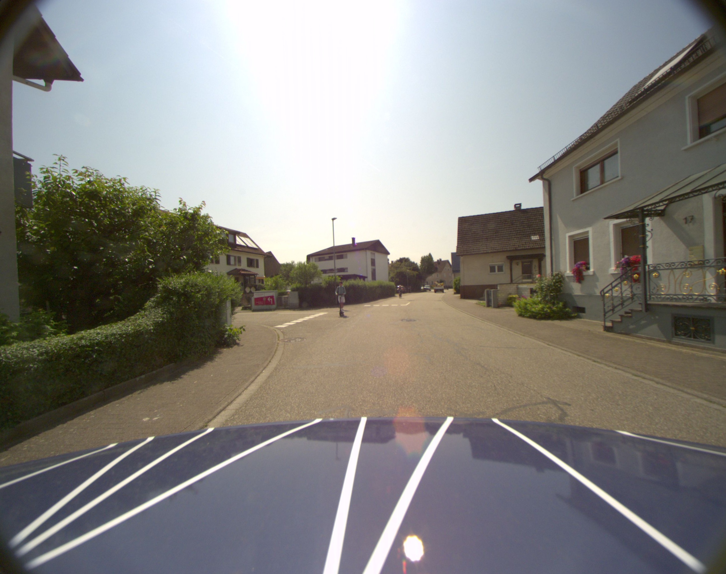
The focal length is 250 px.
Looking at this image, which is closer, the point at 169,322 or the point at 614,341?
the point at 169,322

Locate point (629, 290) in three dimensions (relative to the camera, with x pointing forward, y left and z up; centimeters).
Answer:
(740, -769, -1)

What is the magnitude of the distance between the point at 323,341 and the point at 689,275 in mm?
8446

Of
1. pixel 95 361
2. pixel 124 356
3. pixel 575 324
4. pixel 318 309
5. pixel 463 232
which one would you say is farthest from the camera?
pixel 463 232

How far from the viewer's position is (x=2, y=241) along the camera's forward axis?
15.7 feet

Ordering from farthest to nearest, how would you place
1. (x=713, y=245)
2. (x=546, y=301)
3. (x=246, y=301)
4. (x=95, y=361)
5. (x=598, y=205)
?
(x=246, y=301) → (x=546, y=301) → (x=598, y=205) → (x=713, y=245) → (x=95, y=361)

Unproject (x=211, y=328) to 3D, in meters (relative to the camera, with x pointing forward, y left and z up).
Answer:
(6.13, 3.67, -0.94)

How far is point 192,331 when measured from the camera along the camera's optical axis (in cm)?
518

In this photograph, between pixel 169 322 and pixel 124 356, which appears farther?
pixel 169 322

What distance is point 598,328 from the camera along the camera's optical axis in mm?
7960

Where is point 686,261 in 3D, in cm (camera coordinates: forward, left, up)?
(601, -758, 67)

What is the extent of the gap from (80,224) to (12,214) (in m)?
1.54

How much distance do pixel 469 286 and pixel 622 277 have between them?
18.5m

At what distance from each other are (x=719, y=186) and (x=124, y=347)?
34.6 ft

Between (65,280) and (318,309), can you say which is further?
(318,309)

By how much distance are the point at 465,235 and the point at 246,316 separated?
22.4m

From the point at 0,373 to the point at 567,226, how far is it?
1384 cm

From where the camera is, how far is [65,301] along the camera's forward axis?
246 inches

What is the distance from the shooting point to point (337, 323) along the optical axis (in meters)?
12.0

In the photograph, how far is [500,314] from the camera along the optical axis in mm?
12663

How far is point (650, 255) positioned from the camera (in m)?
6.76

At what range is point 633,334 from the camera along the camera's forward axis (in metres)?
6.24

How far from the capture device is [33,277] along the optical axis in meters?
5.64
